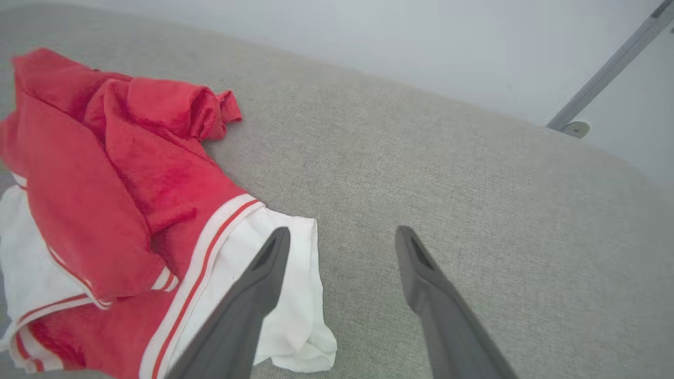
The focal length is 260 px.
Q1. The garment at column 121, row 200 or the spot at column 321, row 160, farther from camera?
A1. spot at column 321, row 160

